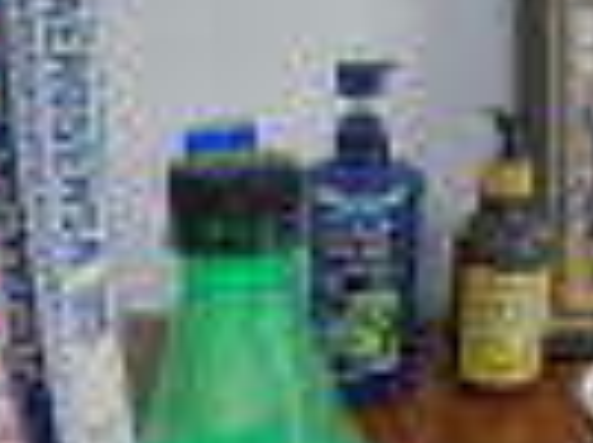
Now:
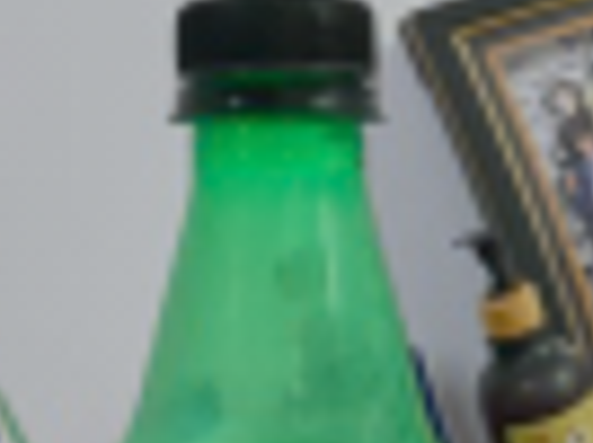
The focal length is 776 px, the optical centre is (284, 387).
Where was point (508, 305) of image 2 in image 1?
[506, 172]
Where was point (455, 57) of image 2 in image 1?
out of view
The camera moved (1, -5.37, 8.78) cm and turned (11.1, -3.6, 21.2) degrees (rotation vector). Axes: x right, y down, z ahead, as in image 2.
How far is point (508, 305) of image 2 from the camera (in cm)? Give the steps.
In image 1: (506, 172)
Lens distortion: too large to triangulate
Estimated depth ≈ 43.2 cm
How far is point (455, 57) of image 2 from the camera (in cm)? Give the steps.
In image 1: out of view, so can't triangulate
Estimated depth ≈ 47.2 cm
